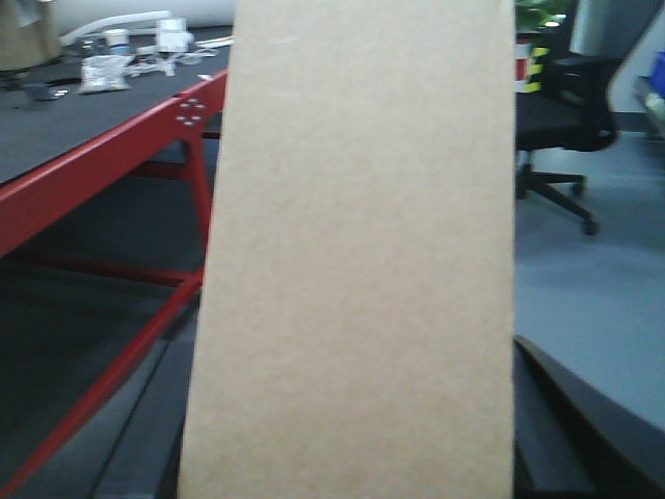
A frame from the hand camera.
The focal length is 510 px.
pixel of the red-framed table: (94,167)
